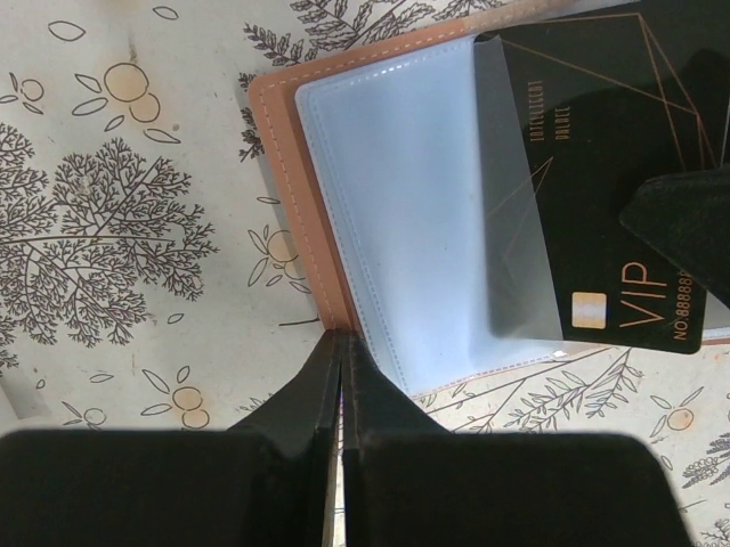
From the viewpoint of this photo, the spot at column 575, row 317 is 0.139 meters away.
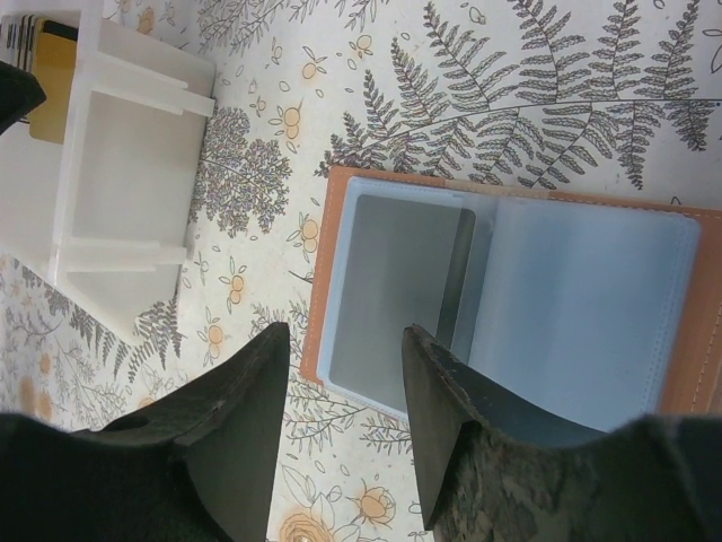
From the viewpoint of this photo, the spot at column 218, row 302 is 0.286 meters away.
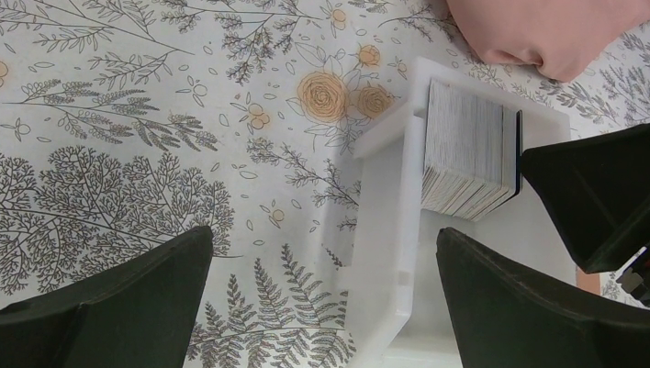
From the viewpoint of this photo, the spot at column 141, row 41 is 0.247 meters away.
